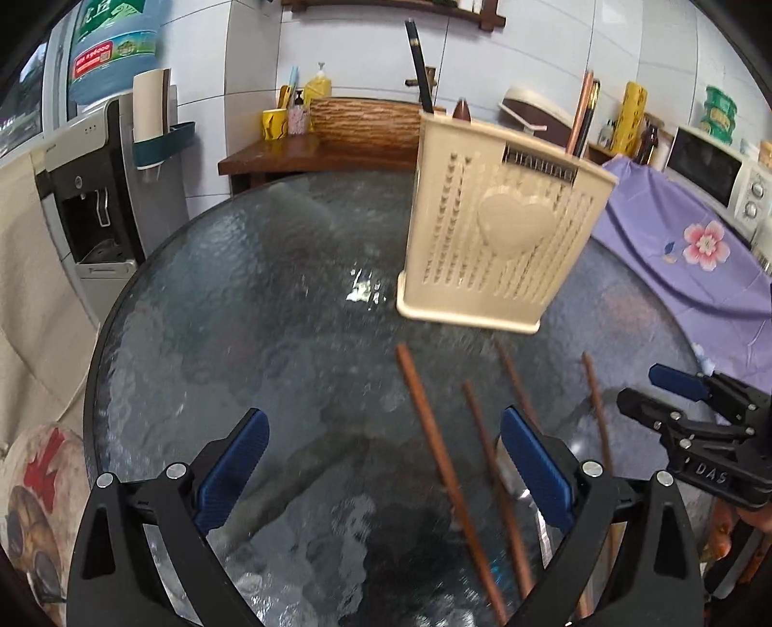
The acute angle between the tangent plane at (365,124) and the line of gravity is 12°.
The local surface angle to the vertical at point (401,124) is 9°.
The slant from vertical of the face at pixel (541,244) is 7°.
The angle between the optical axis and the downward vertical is 48°.
